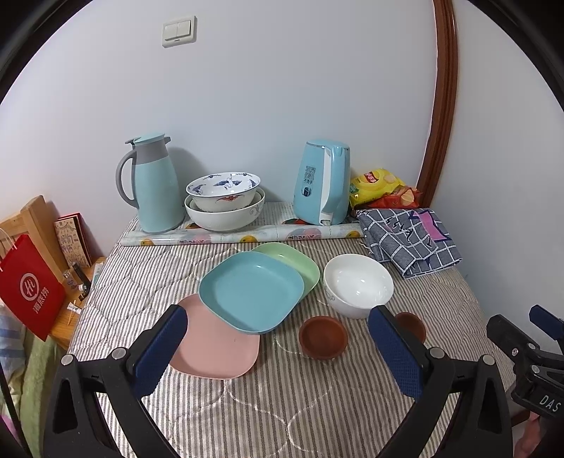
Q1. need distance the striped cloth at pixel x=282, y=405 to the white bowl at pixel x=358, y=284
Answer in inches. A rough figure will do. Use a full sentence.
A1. The segment joining the striped cloth at pixel x=282, y=405 and the white bowl at pixel x=358, y=284 has a length of 10 in.

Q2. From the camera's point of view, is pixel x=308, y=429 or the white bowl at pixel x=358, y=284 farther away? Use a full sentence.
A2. As for the white bowl at pixel x=358, y=284 and pixel x=308, y=429, the farther away is the white bowl at pixel x=358, y=284.

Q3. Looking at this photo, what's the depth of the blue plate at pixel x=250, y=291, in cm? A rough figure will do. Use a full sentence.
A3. Along the camera's viewing axis, the blue plate at pixel x=250, y=291 is 34 cm out.

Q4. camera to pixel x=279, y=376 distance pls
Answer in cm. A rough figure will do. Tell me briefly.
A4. The camera is separated from pixel x=279, y=376 by 26 cm.

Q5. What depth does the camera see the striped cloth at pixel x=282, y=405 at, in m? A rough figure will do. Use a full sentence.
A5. The striped cloth at pixel x=282, y=405 appears at a camera distance of 0.23 m.

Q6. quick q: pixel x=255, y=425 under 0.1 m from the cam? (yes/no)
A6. No.

